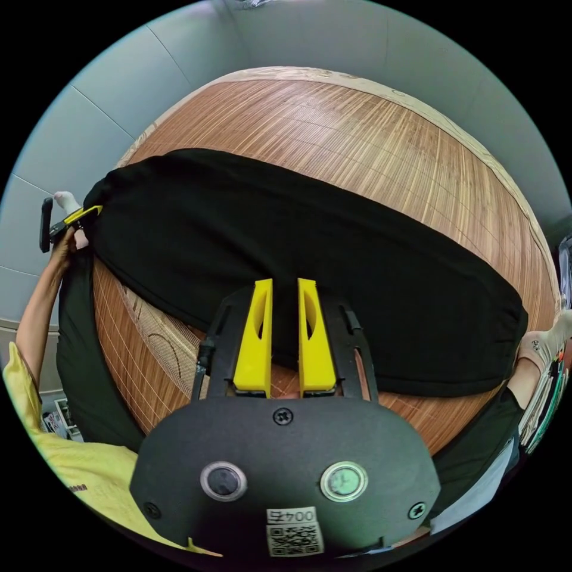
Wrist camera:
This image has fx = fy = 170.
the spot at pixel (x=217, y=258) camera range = 188 mm
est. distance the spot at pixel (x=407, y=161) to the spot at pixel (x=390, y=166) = 43 mm
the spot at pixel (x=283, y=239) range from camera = 182 mm
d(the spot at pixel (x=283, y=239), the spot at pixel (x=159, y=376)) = 259 mm
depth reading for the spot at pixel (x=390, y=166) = 180 mm
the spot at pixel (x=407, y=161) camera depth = 176 mm
